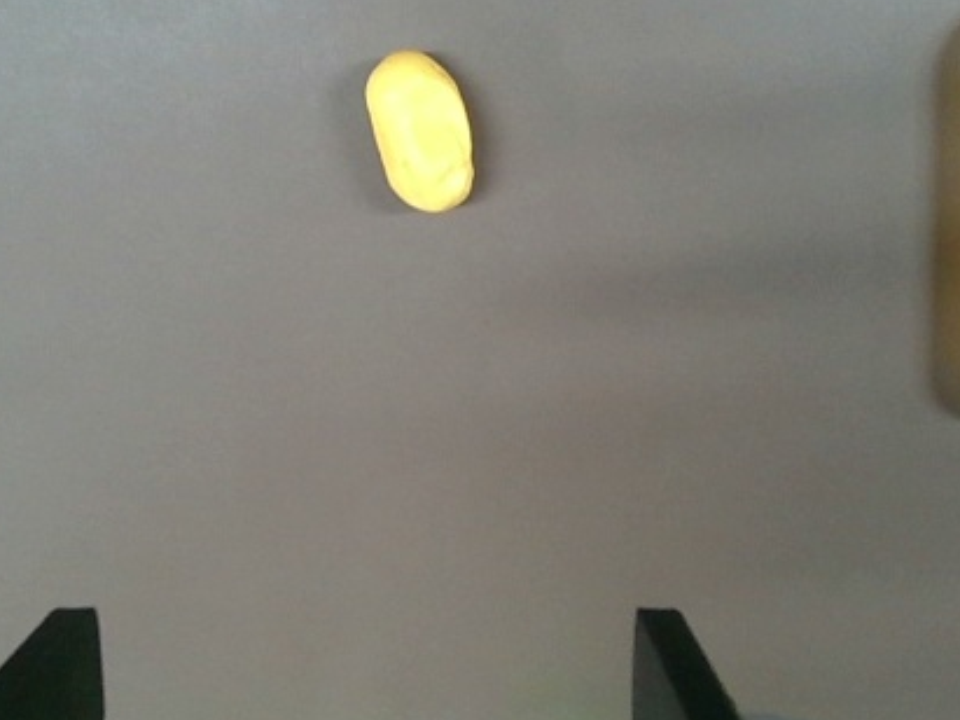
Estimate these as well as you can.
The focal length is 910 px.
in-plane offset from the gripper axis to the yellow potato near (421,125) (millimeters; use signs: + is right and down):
[8, -145]
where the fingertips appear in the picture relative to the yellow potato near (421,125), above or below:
below
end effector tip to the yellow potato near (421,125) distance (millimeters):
384
